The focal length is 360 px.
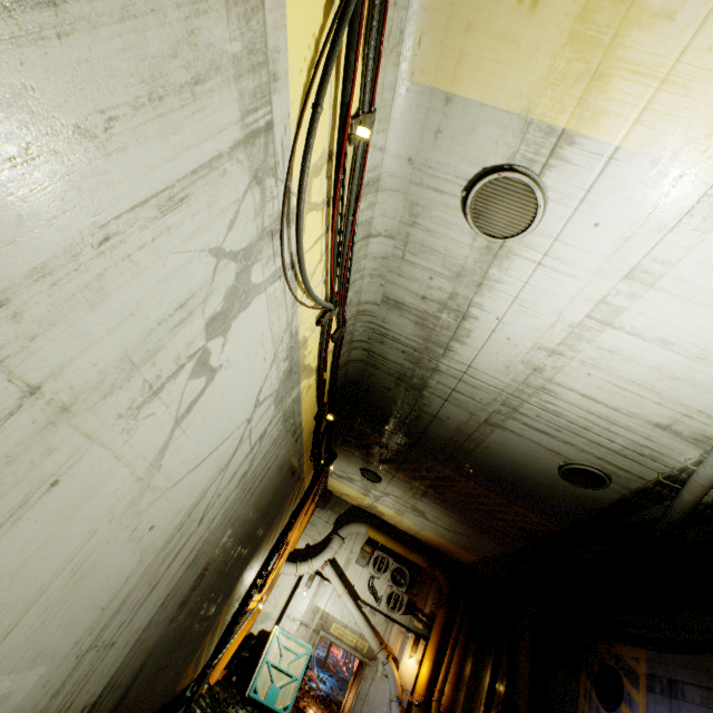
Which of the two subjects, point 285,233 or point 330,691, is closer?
point 285,233

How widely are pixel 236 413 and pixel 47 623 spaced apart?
6.21ft

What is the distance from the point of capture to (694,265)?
345cm

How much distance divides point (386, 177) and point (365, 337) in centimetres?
302

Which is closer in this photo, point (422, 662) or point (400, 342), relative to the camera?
point (400, 342)

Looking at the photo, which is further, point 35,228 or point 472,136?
point 472,136

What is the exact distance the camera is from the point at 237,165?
2076 mm

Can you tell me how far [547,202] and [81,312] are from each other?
4.01 metres

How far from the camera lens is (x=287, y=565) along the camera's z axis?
13.8m

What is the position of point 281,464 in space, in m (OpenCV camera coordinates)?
(-1.31, 1.87, 6.21)

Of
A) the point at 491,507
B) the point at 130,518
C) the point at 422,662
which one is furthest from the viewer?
the point at 422,662

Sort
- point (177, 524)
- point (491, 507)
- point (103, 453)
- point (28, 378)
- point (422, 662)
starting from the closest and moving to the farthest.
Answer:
point (28, 378) → point (103, 453) → point (177, 524) → point (491, 507) → point (422, 662)

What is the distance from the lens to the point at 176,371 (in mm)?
2393

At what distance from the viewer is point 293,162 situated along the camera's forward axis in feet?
8.45

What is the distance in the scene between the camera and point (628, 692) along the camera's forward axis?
7.40m

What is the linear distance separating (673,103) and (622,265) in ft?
4.78

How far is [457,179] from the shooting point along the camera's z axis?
3.87m

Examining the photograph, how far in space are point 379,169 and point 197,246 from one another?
2.70 meters

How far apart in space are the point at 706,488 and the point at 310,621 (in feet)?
44.2

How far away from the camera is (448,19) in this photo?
2977mm

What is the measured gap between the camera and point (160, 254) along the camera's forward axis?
72.8 inches

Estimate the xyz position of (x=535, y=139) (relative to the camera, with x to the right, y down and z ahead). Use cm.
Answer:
(166, -201, 330)

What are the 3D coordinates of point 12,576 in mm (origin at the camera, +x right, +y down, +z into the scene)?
(-1813, 1161, 1881)
